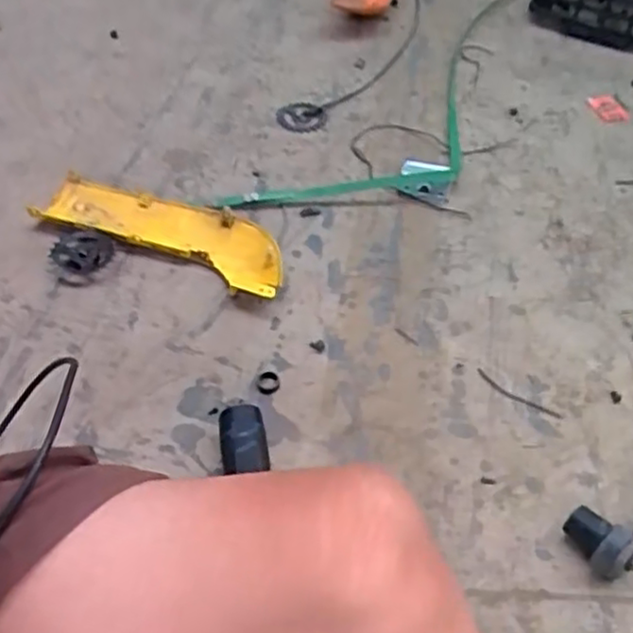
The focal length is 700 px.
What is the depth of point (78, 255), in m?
0.924
